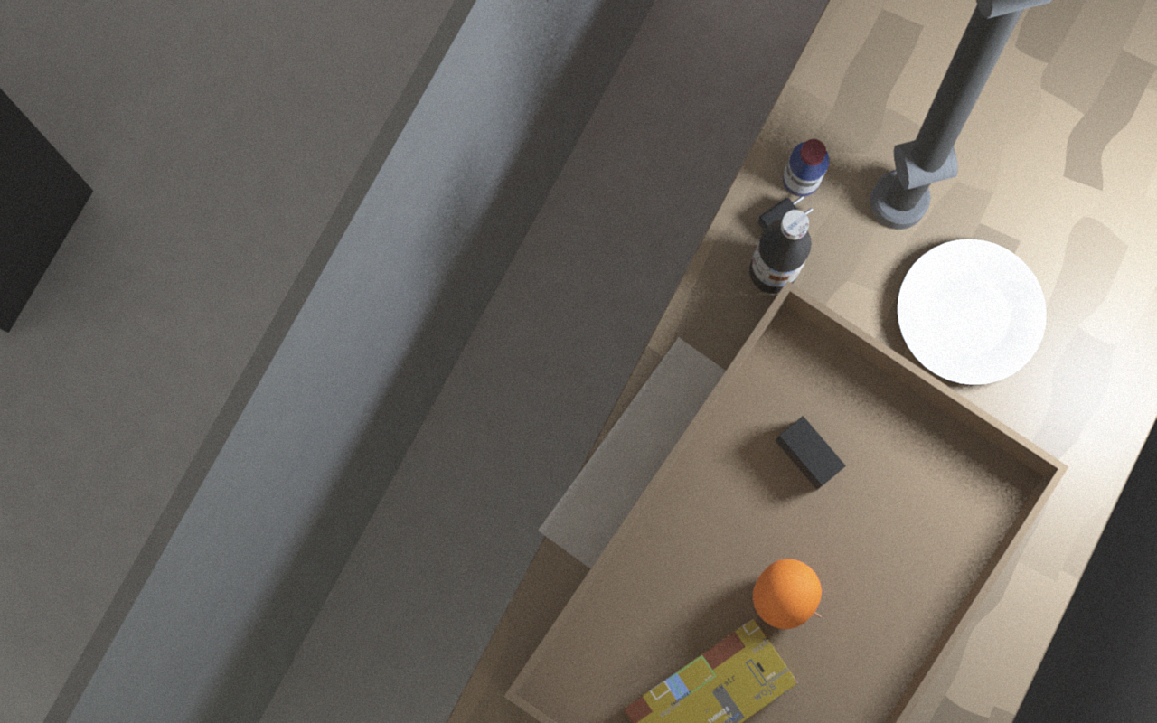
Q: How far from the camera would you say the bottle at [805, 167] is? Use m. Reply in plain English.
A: In this image, the depth of the bottle at [805, 167] is roughly 2.2 m.
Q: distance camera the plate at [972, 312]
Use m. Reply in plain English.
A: From the lens, the plate at [972, 312] is about 2.3 m away.
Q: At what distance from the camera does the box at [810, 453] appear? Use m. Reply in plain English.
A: From the viewpoint of this photo, the box at [810, 453] is 2.2 m away.
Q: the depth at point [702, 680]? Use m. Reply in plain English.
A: Seen from the camera, point [702, 680] lies at a depth of 2.2 m.
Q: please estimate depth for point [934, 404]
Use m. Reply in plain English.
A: The estimated depth of point [934, 404] from the camera is 2.3 m.
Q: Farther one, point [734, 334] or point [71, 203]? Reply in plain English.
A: Between point [734, 334] and point [71, 203], the one lying at greater depth is point [71, 203].
